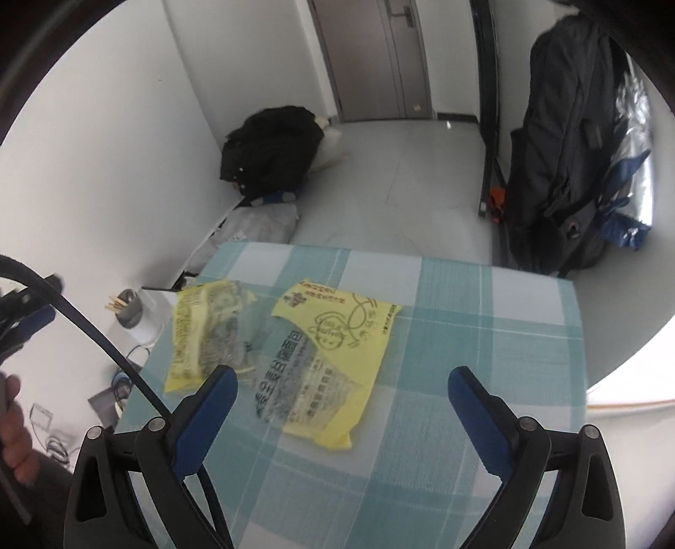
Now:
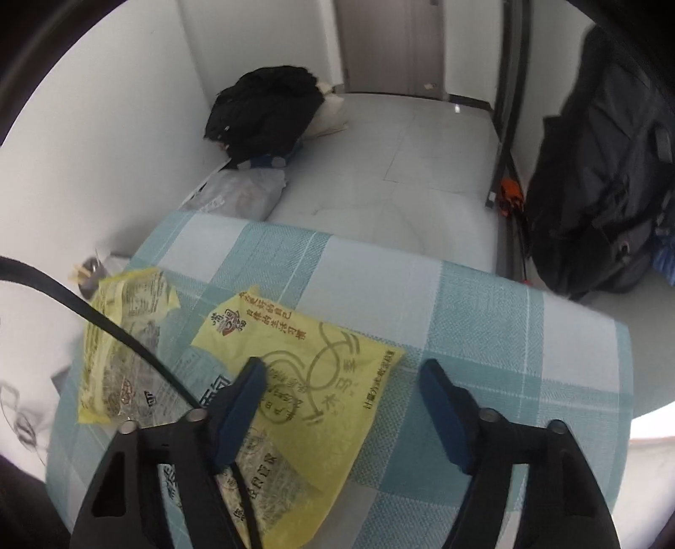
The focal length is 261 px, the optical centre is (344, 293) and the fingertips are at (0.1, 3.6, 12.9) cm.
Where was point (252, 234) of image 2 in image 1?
[298, 252]
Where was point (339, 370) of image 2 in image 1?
[366, 317]
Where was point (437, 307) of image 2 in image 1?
[420, 282]
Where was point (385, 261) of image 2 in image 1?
[387, 260]
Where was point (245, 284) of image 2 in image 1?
[301, 280]
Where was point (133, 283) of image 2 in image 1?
[214, 289]
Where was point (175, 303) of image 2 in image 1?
[252, 298]
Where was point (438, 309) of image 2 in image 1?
[420, 283]
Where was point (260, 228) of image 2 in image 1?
[303, 249]
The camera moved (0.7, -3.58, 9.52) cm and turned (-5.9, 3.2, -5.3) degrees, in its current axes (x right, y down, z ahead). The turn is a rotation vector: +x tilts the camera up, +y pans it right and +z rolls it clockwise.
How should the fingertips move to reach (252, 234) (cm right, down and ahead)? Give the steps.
In image 1: (298, 252)
Lens distortion: too large to triangulate
Depth by eye: about 18.4 cm
Right of the camera: about -6.9 cm
Down from the camera: about -4.5 cm
Offset = (right, down, depth) - fingertips = (-6.9, -4.5, 18.4) - (0.1, 3.6, 12.9) = (-7.0, -8.1, 5.5) cm
Between the fingers? no
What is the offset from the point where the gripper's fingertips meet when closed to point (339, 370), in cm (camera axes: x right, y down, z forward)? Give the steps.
In image 1: (366, 317)
Lens distortion: small
With the camera's turn undone = (366, 317) rotated by (5.9, -3.2, 5.3) degrees = (350, 291)
Shift in y = 291 - 370 = -79 px
Pixels from centre = 291 - 293 = -2 px
Depth = (focal length * move down - pixels from centre * move ahead) / shift = (261 * (-3.58) - (-2) * 9.52) / (-79) = (-934.38 - (-19.04)) / (-79) = -915.34 / (-79) = 11.6 cm
Right of the camera = (x - centre x) * depth / focal length = (339 - 344) * 11.6 / 261 = -0.2 cm
Down from the camera = (y - centre y) * depth / focal length = (370 - 293) * 11.6 / 261 = 3.4 cm
Offset = (right, down, depth) - fingertips = (-0.2, 3.4, 11.6) - (0.1, 3.6, 12.9) = (-0.3, -0.2, -1.3) cm
Between the fingers? yes
